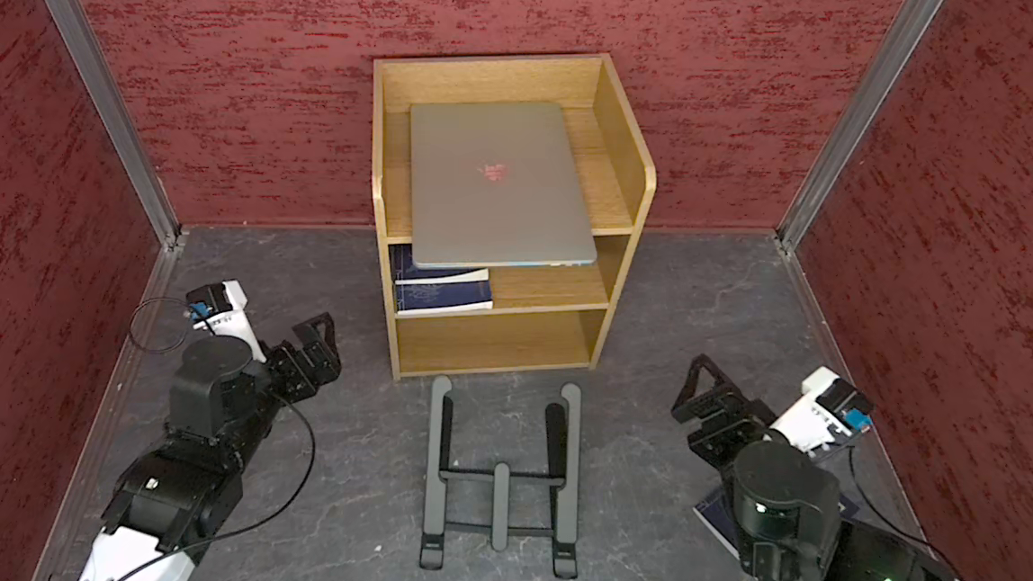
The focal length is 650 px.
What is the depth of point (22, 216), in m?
0.853
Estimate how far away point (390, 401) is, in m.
1.019
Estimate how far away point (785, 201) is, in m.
1.224
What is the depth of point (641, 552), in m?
0.867
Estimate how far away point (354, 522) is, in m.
0.889
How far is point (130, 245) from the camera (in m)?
1.144
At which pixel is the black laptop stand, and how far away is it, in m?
(502, 504), 0.862 m
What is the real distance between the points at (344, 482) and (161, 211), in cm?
63.8
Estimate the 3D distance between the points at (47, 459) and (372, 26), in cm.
76.7
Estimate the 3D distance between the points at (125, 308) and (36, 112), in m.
0.377
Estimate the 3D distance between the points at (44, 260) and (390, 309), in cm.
48.4
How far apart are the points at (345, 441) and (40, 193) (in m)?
0.544
